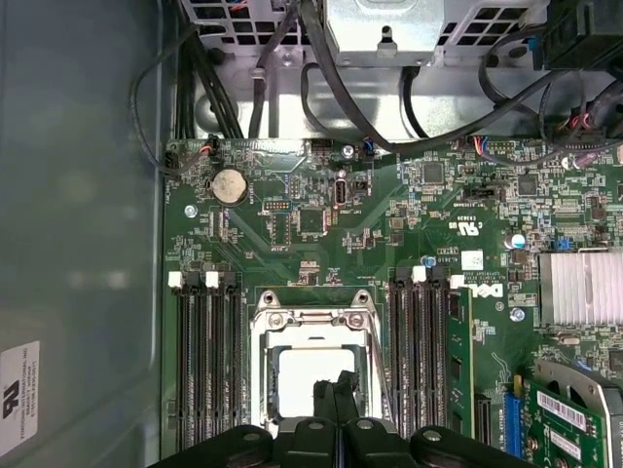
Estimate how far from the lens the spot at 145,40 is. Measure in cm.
21.0
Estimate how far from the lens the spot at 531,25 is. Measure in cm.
22.3
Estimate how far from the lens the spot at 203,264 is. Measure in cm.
23.1
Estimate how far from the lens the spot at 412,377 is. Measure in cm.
22.6
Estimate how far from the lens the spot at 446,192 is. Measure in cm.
23.6
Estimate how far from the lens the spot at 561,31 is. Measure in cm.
17.7
